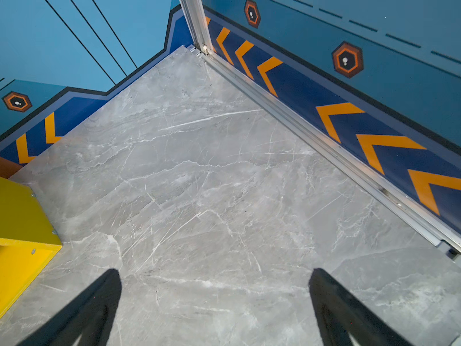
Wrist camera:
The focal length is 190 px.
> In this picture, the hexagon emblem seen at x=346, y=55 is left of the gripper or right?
Right, as far as I can tell.
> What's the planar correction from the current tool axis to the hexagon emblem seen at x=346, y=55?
It's 182 mm to the right and 96 mm up in the gripper's frame.
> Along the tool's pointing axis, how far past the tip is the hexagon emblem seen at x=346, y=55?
It's 233 mm.
